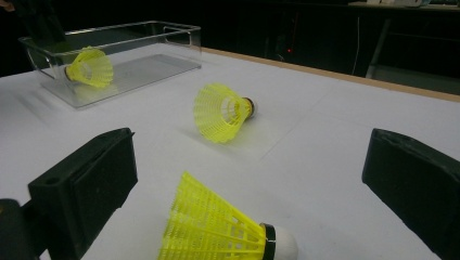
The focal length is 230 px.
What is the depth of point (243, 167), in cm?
22.8
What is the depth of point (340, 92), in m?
0.38
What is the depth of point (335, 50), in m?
1.63
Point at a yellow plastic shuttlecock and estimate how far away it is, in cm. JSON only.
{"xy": [222, 109], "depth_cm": 29.8}
